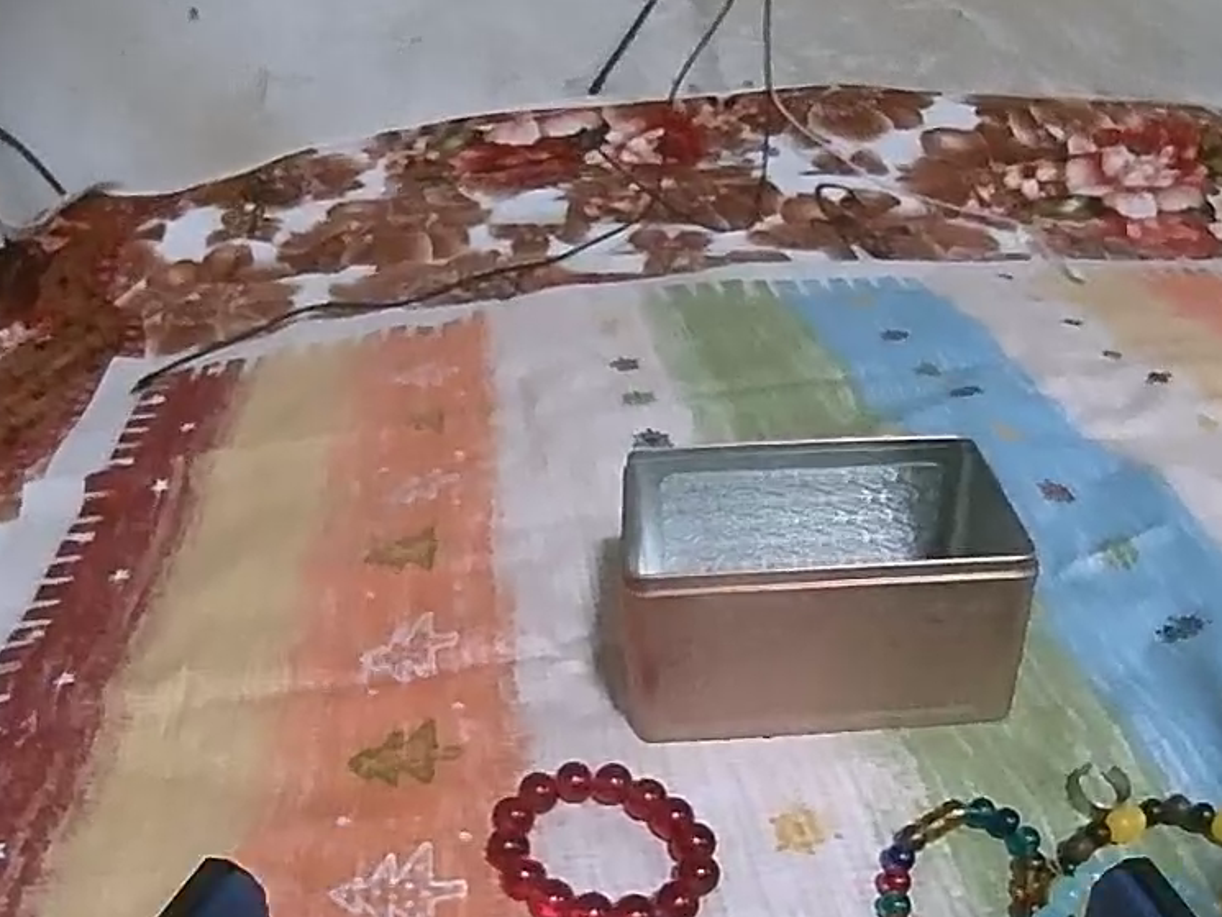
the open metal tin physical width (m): 0.147
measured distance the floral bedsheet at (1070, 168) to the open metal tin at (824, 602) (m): 0.865
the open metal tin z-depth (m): 0.334
